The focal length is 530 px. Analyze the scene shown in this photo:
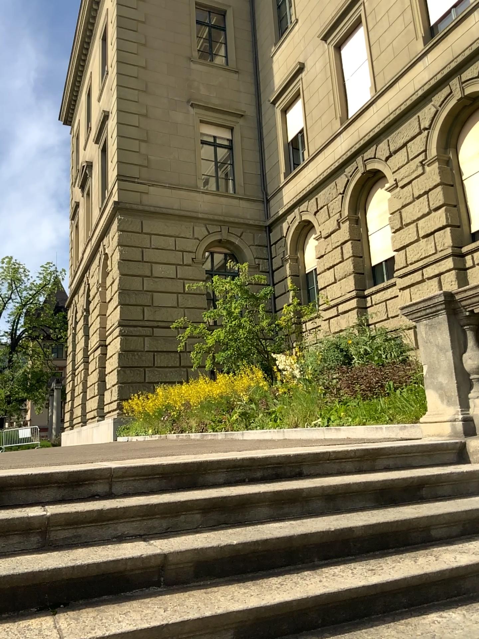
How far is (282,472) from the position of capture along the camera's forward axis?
2990 millimetres

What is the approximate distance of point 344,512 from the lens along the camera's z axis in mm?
2646

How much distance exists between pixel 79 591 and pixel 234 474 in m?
1.10

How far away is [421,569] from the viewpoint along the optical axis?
2.19m

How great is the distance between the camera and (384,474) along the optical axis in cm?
306

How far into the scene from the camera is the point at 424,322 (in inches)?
164

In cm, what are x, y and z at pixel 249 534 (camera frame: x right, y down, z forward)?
(5, 94, 227)

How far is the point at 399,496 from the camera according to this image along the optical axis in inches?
114

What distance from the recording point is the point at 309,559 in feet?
7.48

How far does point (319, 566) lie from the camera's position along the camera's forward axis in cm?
220

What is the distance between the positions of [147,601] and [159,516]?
1.89 feet

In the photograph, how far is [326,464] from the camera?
10.3 feet

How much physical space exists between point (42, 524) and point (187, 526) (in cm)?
61

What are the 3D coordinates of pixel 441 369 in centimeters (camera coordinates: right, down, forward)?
(155, 43, 405)

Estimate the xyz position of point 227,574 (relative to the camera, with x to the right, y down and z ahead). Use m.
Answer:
(-0.05, 1.04, 2.12)
